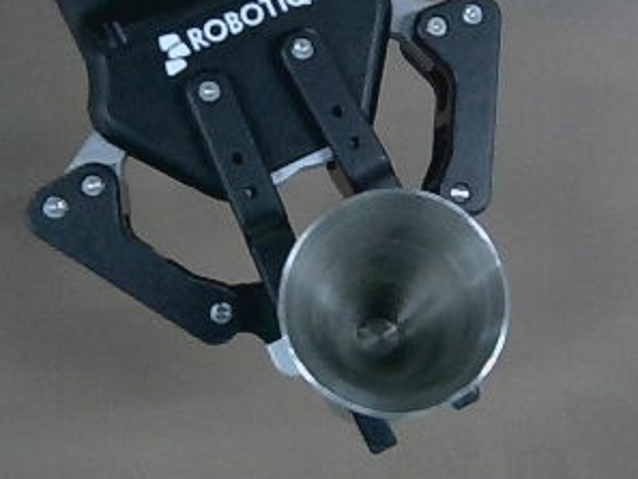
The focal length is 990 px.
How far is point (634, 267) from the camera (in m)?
0.447
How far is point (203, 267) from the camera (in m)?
0.439
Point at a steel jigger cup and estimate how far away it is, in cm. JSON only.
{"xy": [392, 288], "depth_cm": 24.9}
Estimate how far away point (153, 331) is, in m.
0.424
